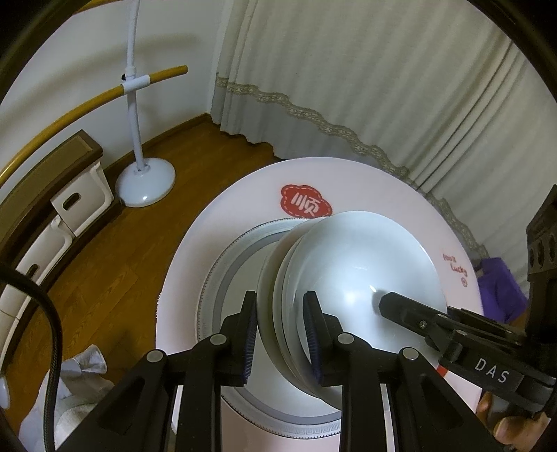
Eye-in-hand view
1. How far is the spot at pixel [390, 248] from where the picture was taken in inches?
5.4 inches
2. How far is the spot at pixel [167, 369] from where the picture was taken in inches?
2.4 inches
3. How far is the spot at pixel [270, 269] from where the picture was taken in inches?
4.5 inches
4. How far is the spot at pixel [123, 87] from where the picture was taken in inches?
20.4 inches
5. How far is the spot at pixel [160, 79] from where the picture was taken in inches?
25.2 inches
